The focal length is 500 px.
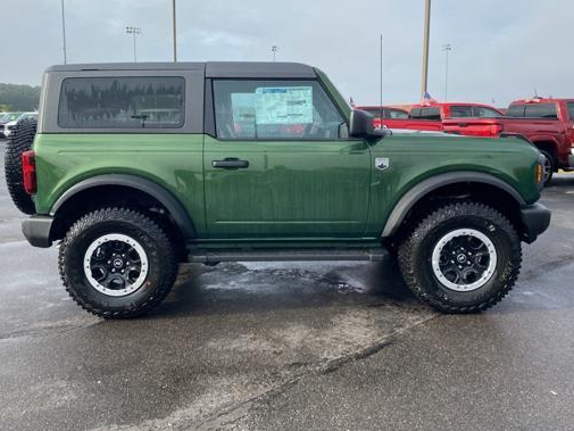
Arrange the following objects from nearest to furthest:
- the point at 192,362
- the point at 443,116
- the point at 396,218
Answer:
1. the point at 192,362
2. the point at 396,218
3. the point at 443,116

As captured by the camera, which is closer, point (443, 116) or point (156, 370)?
point (156, 370)

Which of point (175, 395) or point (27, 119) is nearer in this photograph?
point (175, 395)

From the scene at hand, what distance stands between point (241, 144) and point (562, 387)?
260cm

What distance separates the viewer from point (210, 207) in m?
3.87

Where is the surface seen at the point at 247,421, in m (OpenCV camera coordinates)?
(-0.21, 1.06, 2.61)

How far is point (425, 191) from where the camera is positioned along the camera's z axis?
3.89 m

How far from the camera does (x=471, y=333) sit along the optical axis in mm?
3717

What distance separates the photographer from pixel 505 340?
3606mm

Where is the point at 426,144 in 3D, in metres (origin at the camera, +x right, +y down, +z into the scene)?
(1.09, -0.55, 3.96)

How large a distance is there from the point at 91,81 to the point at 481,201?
3.30 metres

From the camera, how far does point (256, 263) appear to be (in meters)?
5.49

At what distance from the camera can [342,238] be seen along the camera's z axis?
13.3ft

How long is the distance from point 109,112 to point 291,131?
142 cm

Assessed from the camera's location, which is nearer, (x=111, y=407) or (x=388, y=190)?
(x=111, y=407)

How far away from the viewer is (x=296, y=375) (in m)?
3.07

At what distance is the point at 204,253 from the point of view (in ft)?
13.1

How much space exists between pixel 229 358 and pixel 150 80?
7.14 feet

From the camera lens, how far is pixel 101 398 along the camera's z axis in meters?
2.81

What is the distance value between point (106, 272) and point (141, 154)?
0.97m

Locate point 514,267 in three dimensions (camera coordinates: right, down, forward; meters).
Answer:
(1.76, 0.40, 3.99)

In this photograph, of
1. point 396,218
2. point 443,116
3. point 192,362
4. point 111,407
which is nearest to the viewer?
point 111,407

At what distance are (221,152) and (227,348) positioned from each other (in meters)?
1.43
